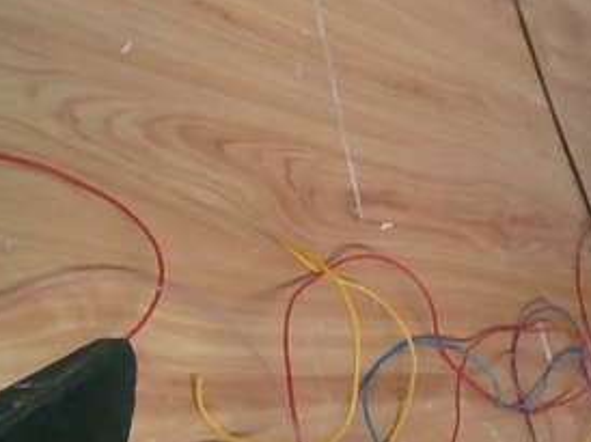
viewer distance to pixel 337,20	46.9 centimeters
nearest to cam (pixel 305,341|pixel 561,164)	pixel 305,341
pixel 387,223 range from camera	45.2 centimeters
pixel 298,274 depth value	39.6 centimeters
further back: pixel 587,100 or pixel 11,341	pixel 587,100
